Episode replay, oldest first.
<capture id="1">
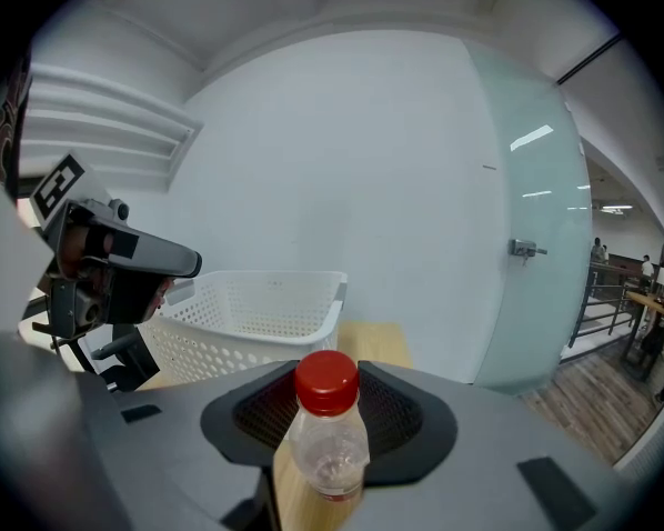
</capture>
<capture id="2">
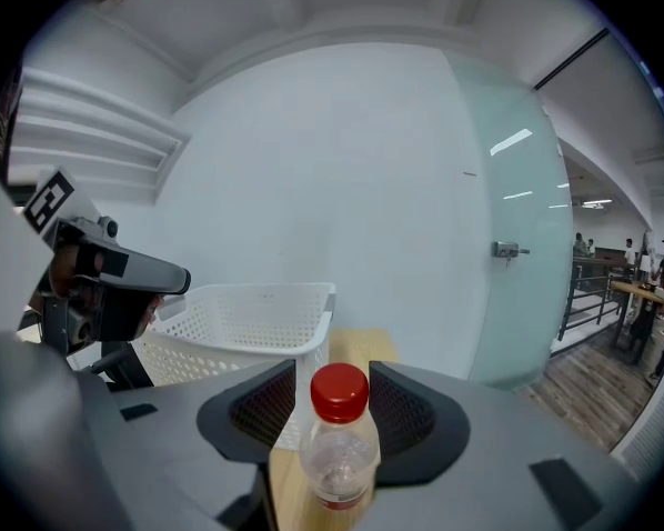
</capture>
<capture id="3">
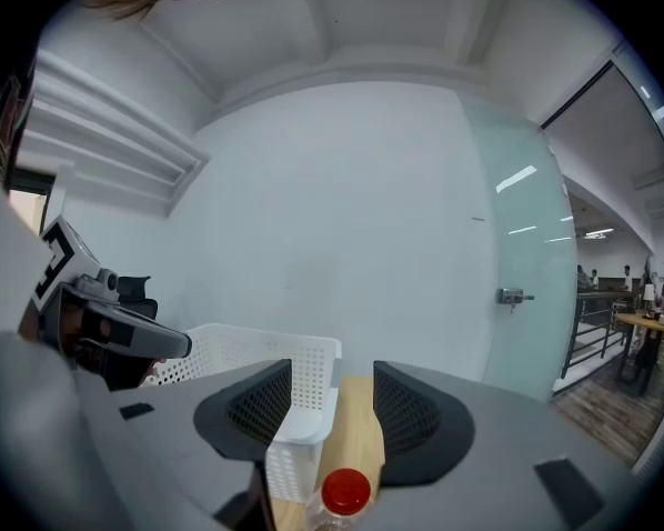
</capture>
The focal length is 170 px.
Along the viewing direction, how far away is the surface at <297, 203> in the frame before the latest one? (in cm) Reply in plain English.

Approximately 86.3 cm.

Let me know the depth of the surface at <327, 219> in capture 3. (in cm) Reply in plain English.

Approximately 88.5 cm.

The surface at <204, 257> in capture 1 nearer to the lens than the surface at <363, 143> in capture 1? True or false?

false

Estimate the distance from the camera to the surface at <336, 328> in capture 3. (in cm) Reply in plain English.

Its depth is about 84.8 cm.

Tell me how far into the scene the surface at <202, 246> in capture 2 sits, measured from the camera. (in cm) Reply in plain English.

Around 98.5 cm.

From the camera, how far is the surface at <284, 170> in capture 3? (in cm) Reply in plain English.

Around 94.2 cm.

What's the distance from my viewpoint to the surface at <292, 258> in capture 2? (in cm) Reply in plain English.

Around 90.2 cm.

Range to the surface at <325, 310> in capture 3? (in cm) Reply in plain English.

The camera is 86.3 cm from the surface at <325, 310> in capture 3.

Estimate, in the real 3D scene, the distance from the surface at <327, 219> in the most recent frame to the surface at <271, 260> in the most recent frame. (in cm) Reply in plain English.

Looks like 39.2 cm.

